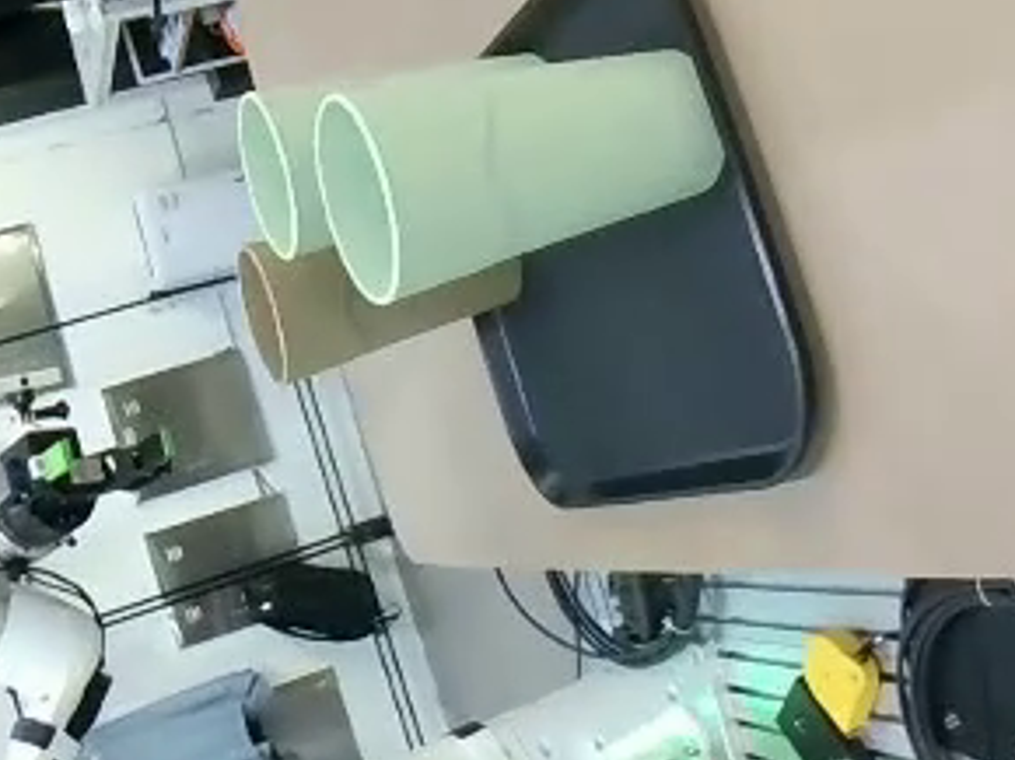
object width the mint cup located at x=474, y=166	7.9cm
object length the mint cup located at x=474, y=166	16.9cm
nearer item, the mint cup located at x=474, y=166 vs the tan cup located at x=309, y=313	The mint cup
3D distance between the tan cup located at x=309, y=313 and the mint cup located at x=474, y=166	24.7cm
